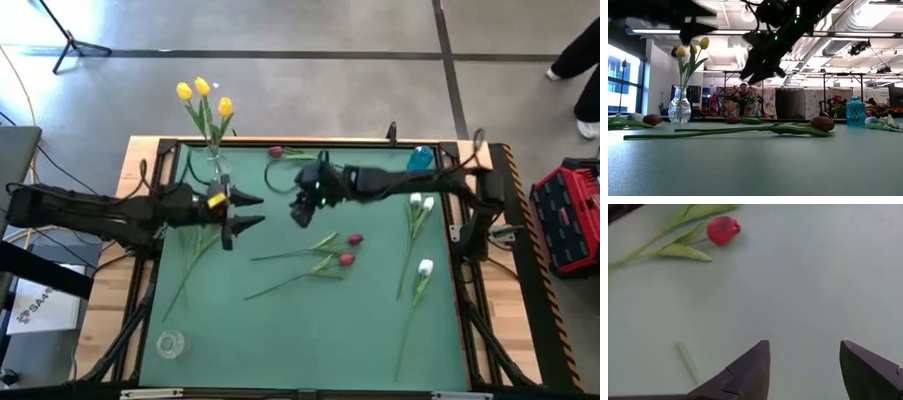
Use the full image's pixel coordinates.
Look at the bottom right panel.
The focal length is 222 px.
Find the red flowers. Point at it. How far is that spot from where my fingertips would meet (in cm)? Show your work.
Where the fingertips would meet: at (810, 350), depth ≈ 10.9 cm
Red flowers: at (722, 231), depth ≈ 30.1 cm
Forward = object depth − fingertip depth = 30.1 − 10.9 = 19.2 cm
Right of the fingertips ≈ -10.1 cm
Down from the fingertips ≈ -13.0 cm
Distance = √(forward² + right² + down²) = √(19.2² + (-10.1)² + (-13.0)²) = 25.3 cm
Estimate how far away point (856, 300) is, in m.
0.24
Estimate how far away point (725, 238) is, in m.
0.31
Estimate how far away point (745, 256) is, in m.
0.30
